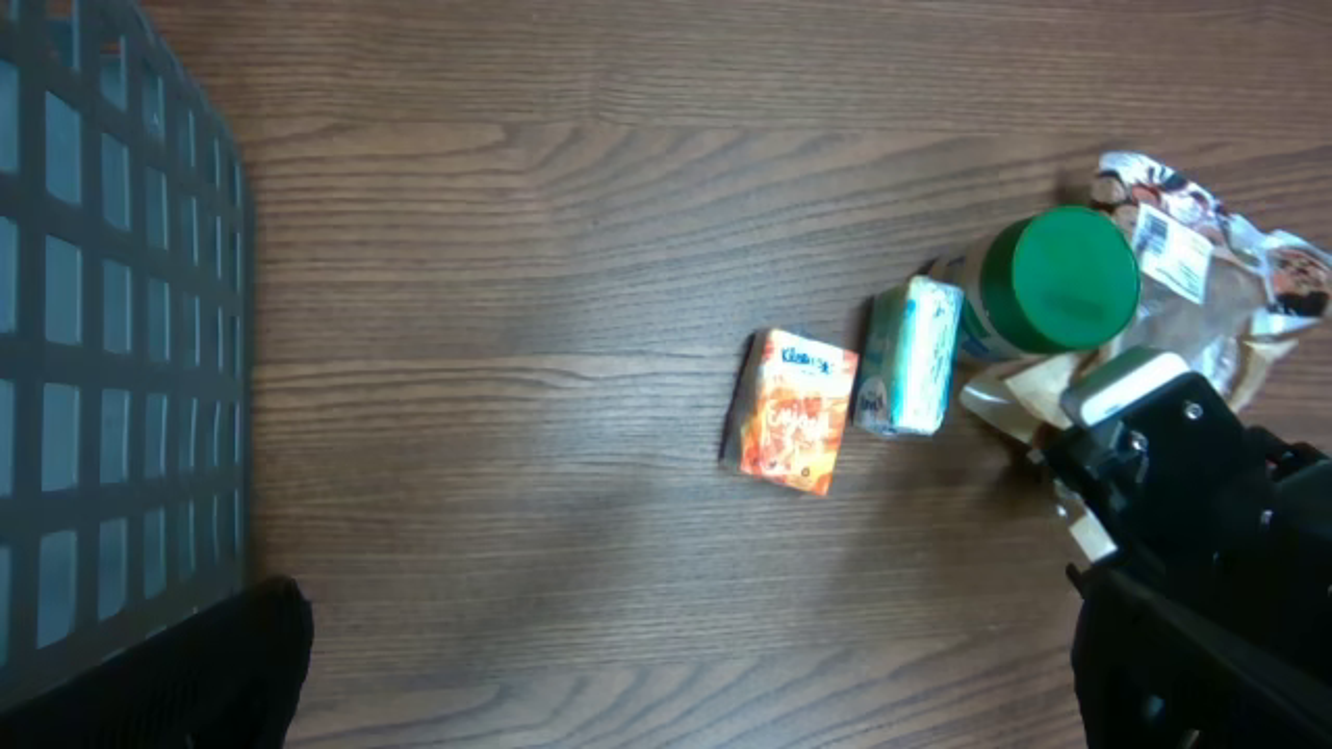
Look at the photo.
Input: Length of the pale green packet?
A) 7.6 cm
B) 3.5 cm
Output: A) 7.6 cm
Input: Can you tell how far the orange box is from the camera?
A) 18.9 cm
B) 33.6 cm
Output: B) 33.6 cm
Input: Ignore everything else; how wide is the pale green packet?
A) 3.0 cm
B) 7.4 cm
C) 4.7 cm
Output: C) 4.7 cm
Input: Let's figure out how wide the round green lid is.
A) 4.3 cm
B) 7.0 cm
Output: B) 7.0 cm
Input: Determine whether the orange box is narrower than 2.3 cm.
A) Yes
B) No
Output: B) No
